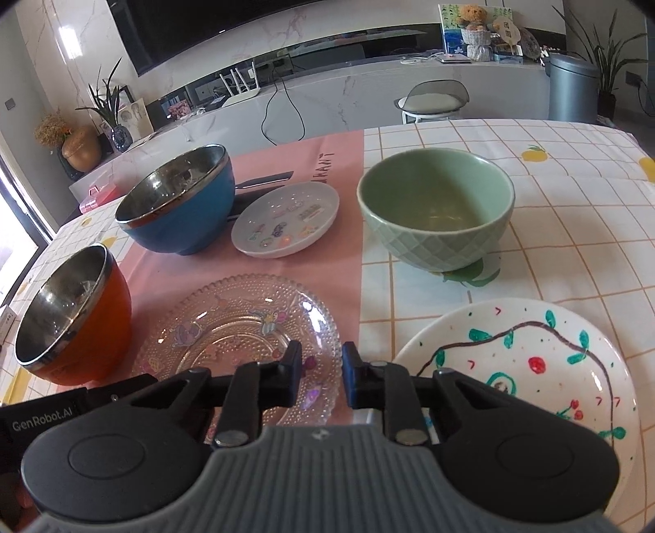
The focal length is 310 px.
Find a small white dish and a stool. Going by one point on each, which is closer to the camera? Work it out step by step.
Small white dish: pixel (286, 225), depth ~ 25.9 cm
Stool: pixel (430, 100), depth ~ 95.8 cm
Depths: 25.9 < 95.8
Answer: small white dish
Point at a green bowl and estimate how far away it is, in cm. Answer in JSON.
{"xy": [434, 205], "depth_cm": 20.8}
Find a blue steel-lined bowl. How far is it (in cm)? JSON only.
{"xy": [180, 205], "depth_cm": 21.7}
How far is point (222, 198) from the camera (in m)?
0.25
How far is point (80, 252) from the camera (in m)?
0.21
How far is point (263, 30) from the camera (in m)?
1.14
